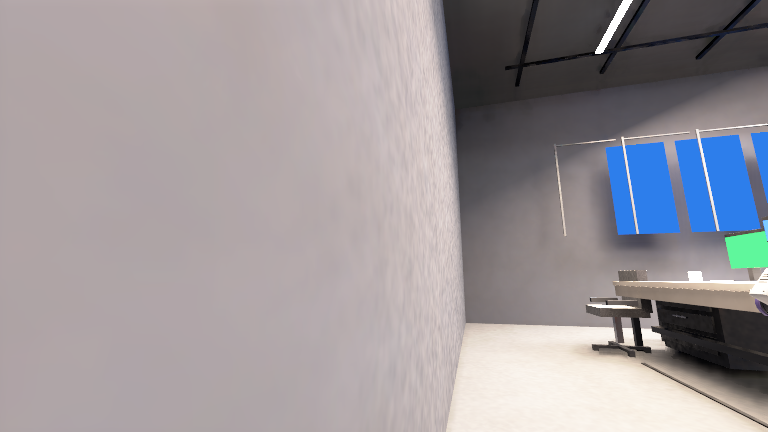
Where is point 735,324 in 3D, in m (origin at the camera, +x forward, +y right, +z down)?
(2.696, 2.971, 0.917)

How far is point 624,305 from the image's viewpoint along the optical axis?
3.229 metres

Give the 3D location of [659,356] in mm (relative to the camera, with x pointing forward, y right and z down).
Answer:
(3247, 2805, 1431)

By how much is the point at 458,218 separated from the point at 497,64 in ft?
8.488

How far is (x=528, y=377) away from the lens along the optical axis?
2.575 meters

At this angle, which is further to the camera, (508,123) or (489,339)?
(508,123)

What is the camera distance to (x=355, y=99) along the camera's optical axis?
0.566m

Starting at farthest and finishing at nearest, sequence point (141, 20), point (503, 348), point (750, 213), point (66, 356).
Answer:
1. point (750, 213)
2. point (503, 348)
3. point (141, 20)
4. point (66, 356)

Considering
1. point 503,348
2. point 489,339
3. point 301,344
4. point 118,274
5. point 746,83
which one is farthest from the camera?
point 746,83

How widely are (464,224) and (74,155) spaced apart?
6.159 metres

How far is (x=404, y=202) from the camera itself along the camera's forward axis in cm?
94.1

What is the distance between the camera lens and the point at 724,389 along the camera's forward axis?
2282mm

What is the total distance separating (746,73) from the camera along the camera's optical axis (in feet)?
17.410

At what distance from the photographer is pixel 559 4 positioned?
405.4cm

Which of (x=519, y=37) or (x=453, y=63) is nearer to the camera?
(x=519, y=37)

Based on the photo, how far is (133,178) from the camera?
0.183 metres

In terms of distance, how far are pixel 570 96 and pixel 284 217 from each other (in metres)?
7.082

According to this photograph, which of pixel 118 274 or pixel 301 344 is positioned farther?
pixel 301 344

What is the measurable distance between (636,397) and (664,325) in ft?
6.586

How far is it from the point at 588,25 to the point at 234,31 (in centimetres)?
563.4

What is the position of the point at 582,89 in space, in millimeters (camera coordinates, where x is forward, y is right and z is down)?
(5883, 3662, -2334)

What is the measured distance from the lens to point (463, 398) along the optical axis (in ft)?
6.986

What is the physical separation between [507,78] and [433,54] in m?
3.995
